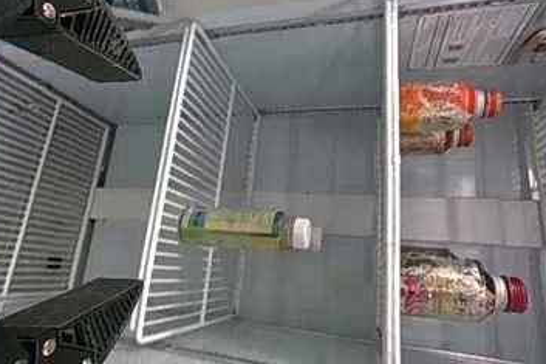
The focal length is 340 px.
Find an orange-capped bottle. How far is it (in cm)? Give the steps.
Location: (441, 106)
Edge pixels: (451, 84), (451, 129)
Apparent size = 129 - 84 = 45 px
Physical size ~ 5.7 cm
Depth = focal length * physical size / apparent size = 340 * 5.7 / 45 = 43.1 cm
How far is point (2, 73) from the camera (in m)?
0.68
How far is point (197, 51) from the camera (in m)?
0.52
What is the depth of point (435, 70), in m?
0.58
